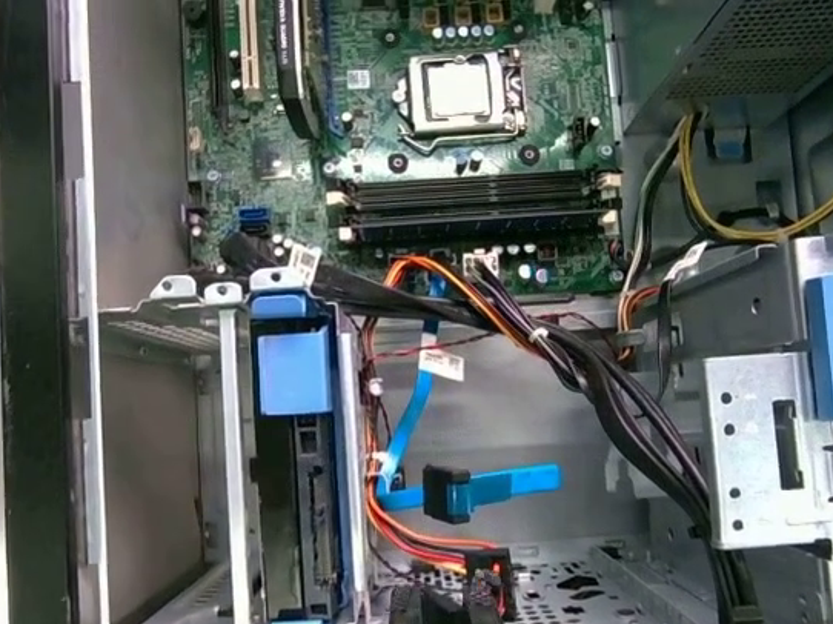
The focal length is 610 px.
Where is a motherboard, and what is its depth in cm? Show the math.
Position in the image: (374, 129)
Edges: (188, 148), (617, 148)
Size in pixels = 617 - 188 = 429 px
Actual size ≈ 24.2 cm
Distance = focal length * actual size / size in pixels = 610 * 24.2 / 429 = 34.4 cm
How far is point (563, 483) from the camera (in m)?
0.351
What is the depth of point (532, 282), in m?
0.340
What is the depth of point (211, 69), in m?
0.344
